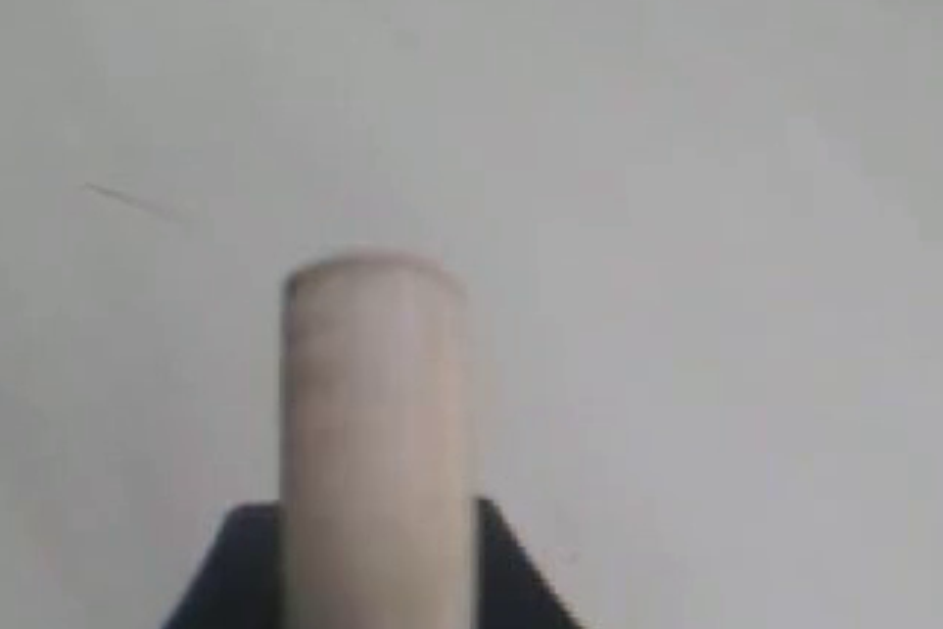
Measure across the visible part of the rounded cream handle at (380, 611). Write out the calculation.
Actual size ≈ 1.2 cm
Edge pixels: (283, 611), (477, 611)
Size in pixels = 477 − 283 = 194 px
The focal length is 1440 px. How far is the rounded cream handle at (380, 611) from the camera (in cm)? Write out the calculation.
Depth = focal length × actual size ÷ size in pixels = 1440 × 1.2 ÷ 194 = 8.9 cm
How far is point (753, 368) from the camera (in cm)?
45.2
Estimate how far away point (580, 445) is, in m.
0.444
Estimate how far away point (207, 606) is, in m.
0.104
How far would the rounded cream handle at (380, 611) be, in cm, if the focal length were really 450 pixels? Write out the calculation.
Depth = focal length × actual size ÷ size in pixels = 450 × 1.2 ÷ 194 = 2.8 cm
